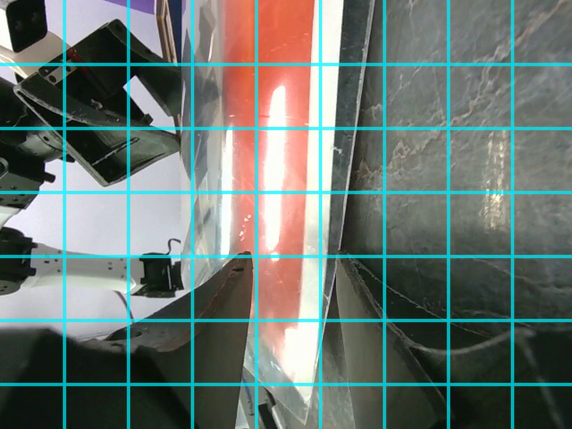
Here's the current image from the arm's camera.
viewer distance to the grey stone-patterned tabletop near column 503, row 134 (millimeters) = 75
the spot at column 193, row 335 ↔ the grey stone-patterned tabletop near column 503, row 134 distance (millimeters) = 72
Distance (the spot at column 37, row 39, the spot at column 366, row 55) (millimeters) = 334
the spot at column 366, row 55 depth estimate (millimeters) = 120
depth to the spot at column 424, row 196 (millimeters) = 102
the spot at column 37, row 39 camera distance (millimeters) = 334
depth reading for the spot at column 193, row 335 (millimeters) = 72
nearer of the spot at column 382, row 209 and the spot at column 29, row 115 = spot at column 382, row 209
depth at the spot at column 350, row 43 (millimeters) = 123
